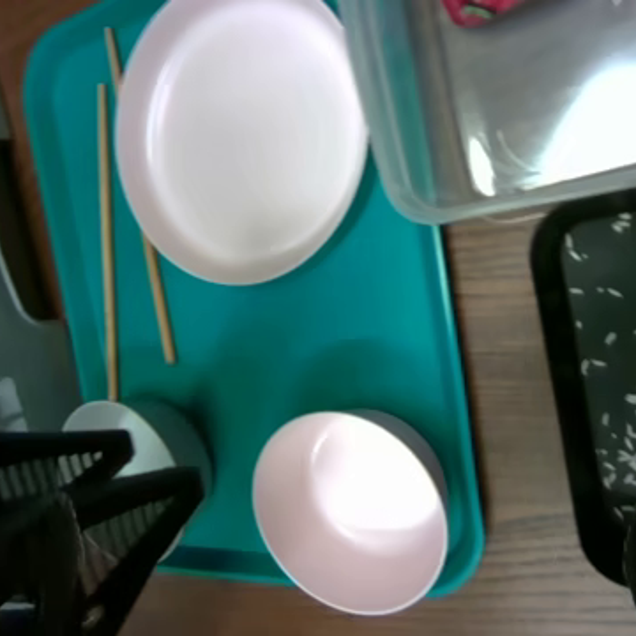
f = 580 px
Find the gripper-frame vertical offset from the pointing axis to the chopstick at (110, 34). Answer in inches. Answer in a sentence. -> The TCP, moving up or down in the gripper's frame to center on the chopstick at (110, 34), needs to go 3.3 in up.
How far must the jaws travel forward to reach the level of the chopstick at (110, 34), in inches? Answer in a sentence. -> The gripper's remaining advance to be level with the chopstick at (110, 34) is 14.6 in.
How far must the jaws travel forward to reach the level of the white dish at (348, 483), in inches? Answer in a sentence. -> The gripper's remaining advance to be level with the white dish at (348, 483) is 8.4 in.
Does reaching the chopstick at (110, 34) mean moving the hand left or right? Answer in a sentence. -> Aligning the TCP with the chopstick at (110, 34) requires a shift to the left.
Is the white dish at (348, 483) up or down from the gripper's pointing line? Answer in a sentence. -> In gripper coordinates, pointing straight at the white dish at (348, 483) requires the gripper to move down.
